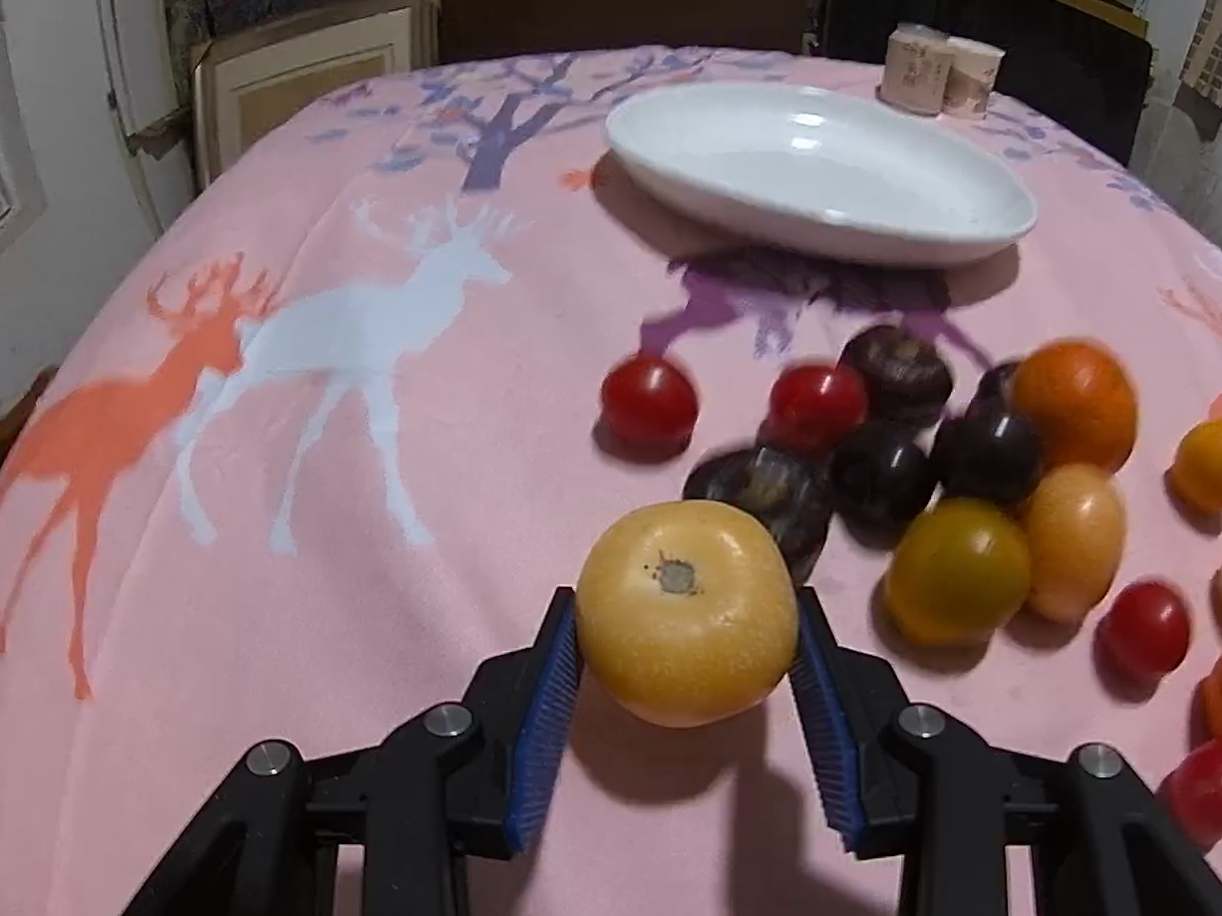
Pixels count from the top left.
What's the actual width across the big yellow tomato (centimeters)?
4.0 centimetres
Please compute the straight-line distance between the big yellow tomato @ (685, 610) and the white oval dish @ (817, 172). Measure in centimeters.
33.2 centimetres
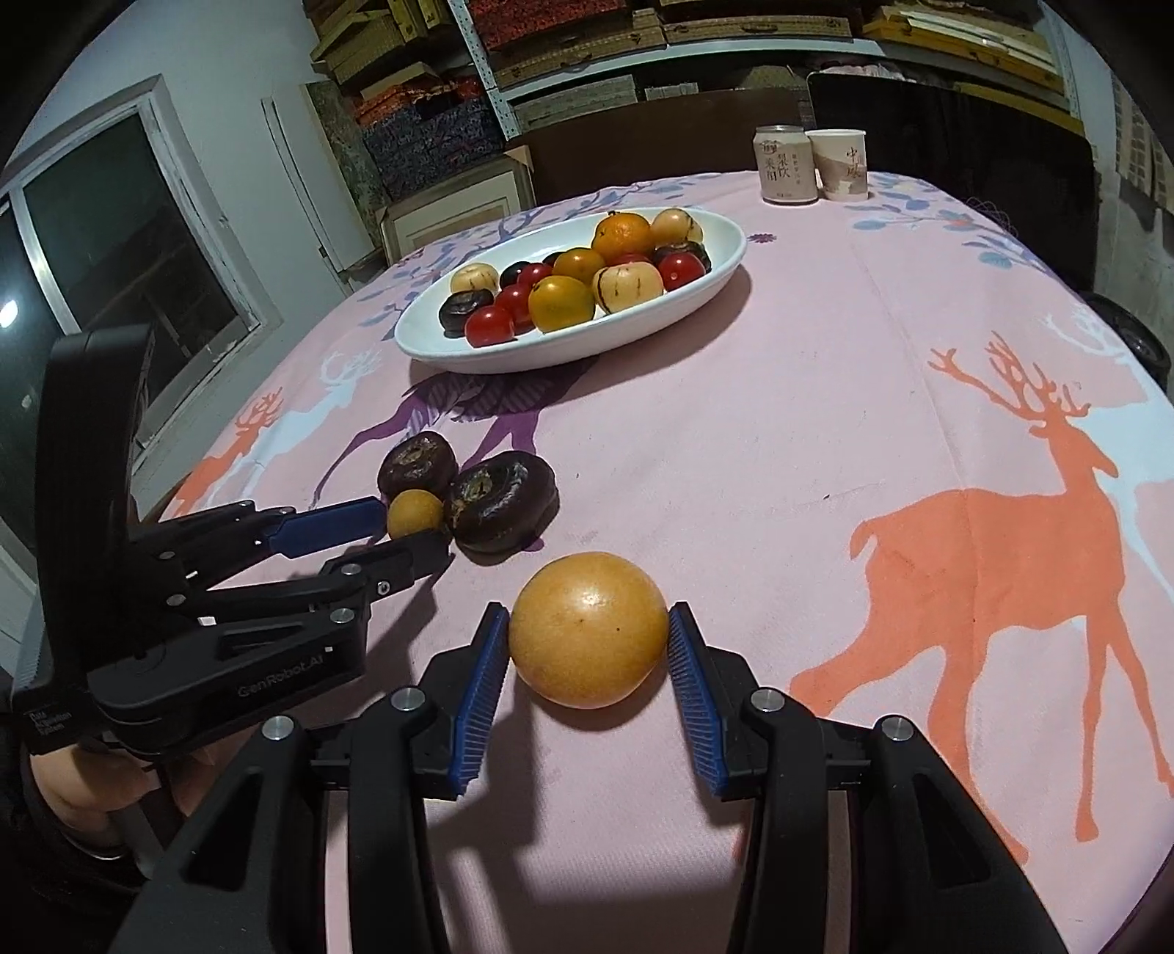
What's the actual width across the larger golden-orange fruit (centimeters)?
4.3 centimetres
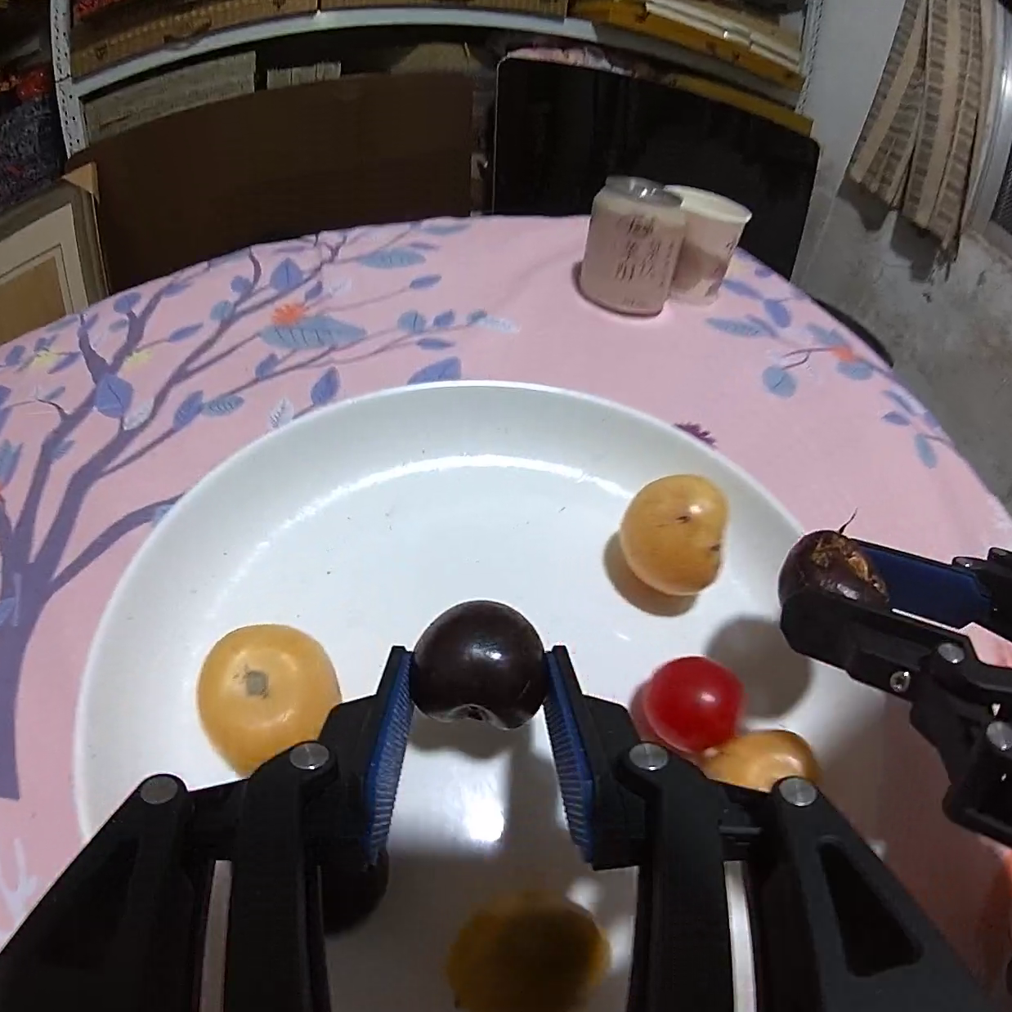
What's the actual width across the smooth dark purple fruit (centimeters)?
3.1 centimetres
